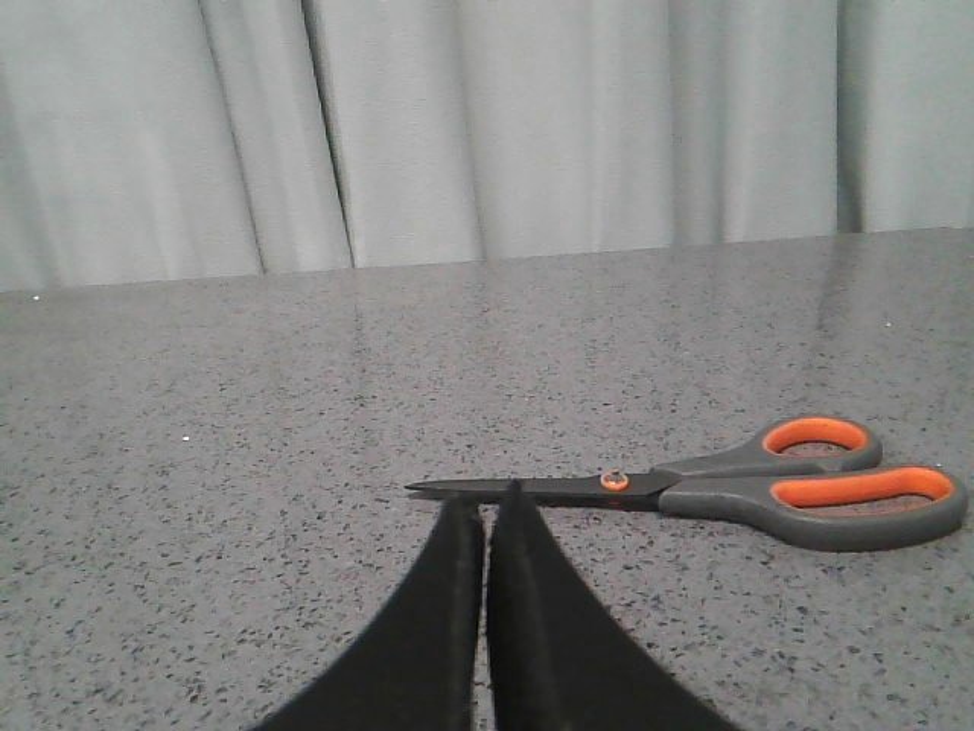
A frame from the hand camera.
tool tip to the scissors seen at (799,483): 0.196 m
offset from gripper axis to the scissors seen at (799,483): right 0.115 m; down 0.075 m
